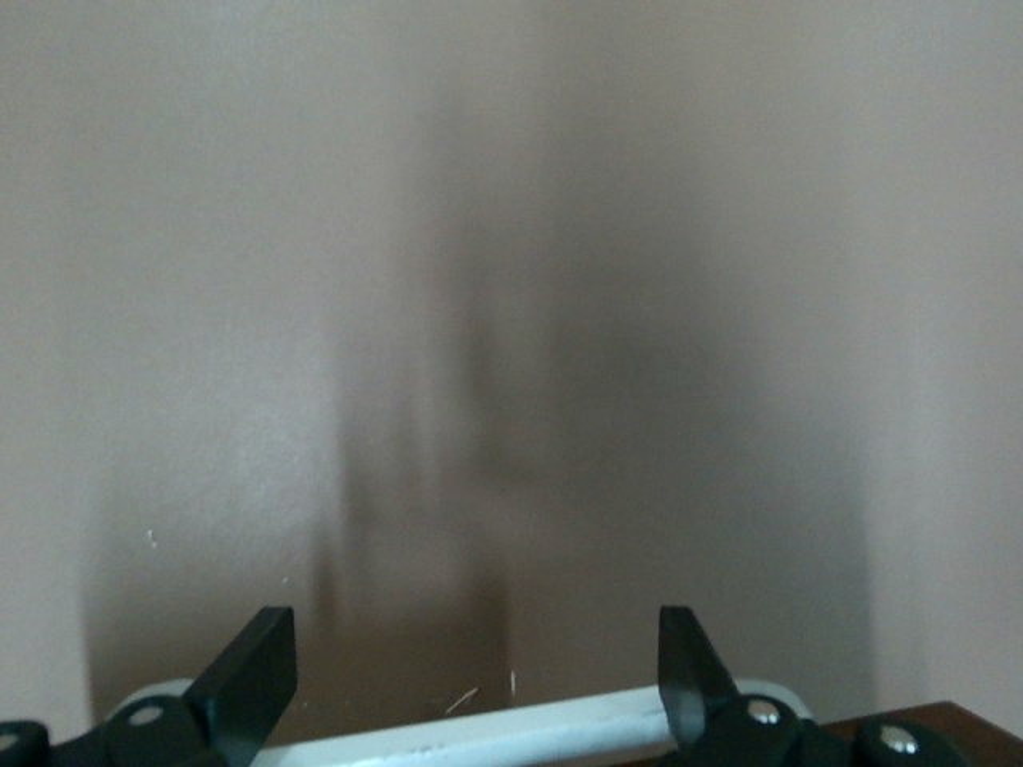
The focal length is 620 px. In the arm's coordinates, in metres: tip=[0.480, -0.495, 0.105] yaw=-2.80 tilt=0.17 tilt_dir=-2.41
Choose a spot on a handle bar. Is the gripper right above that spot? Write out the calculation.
Handle bar: at (478, 735)
Spot straight below the gripper: (453, 525)
Offset right in the image ≈ -0.003 m
Offset up in the image ≈ -0.015 m
Image right, in the arm's axes = (cos(yaw), sin(yaw)) = (cos(-2.80), sin(-2.80)) = (-0.942, -0.335)
Image up, in the arm's axes = (-sin(yaw), cos(yaw)) = (0.335, -0.942)
Move = offset right · image right + offset up · image up = -0.003 · (-0.942, -0.335) + (-0.015) · (0.335, -0.942) = (-0.002, 0.015) m
New position = tip + move = (0.480, -0.495) + (-0.002, 0.015) = (0.478, -0.480) m
Length of the move = √((-0.002)² + 0.015²) = 0.015 m
Lined up (within 0.02 m)? 0.015 < 0.02, so yes
